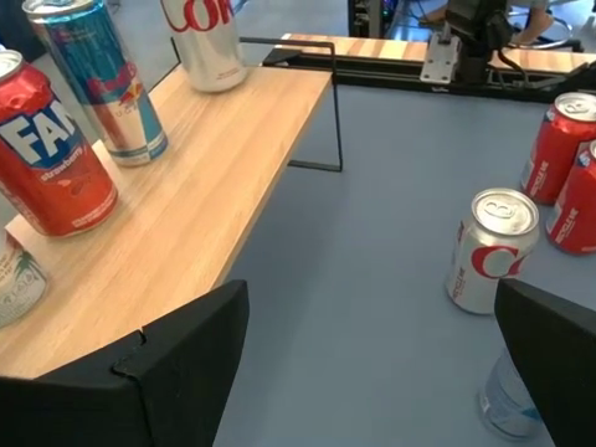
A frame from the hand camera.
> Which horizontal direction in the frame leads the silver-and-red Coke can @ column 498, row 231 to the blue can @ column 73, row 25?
left
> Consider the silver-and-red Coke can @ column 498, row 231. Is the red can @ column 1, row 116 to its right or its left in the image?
left
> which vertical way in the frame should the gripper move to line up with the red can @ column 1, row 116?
up
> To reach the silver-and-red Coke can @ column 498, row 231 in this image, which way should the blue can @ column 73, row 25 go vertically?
down
